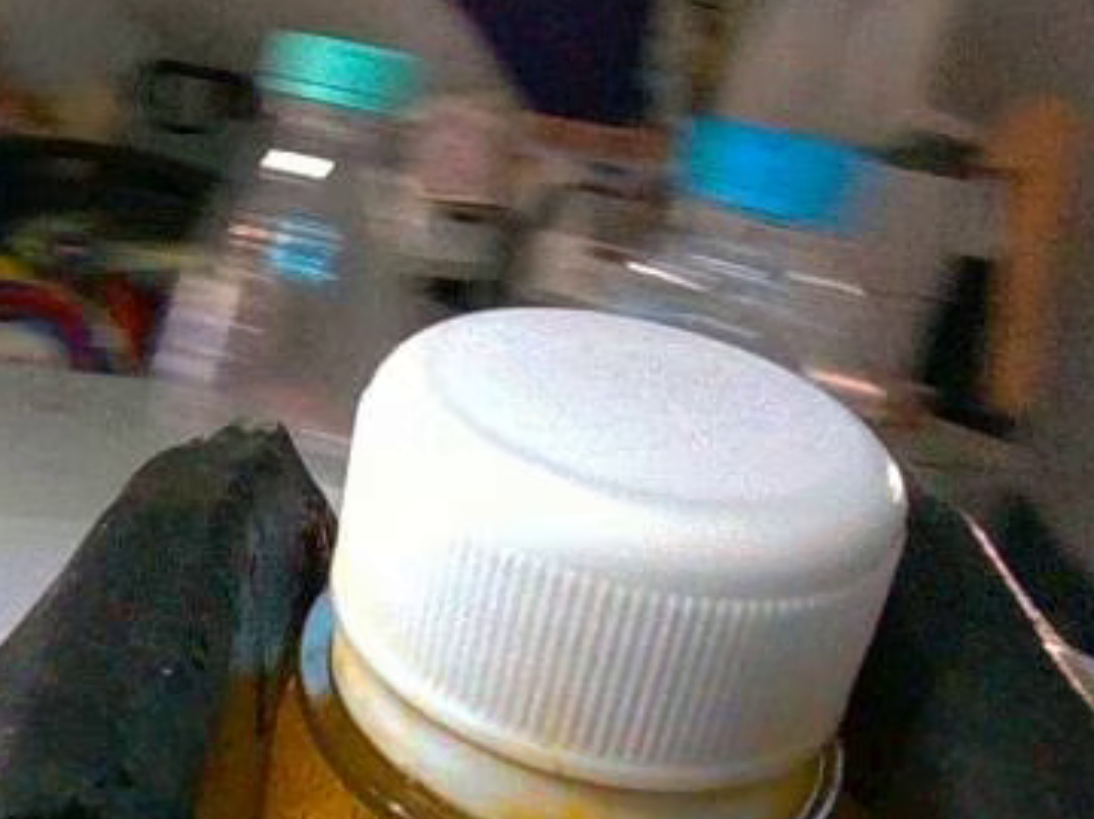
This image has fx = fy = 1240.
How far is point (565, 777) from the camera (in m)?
0.06
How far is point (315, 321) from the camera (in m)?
0.29
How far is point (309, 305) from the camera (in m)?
0.29
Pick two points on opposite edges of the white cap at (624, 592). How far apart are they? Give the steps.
True size ~ 2.8 cm
Edge pixels: (344, 499), (858, 671)
Apparent size = sqrt((858 - 344)**2 + (671 - 499)**2) = 542 px
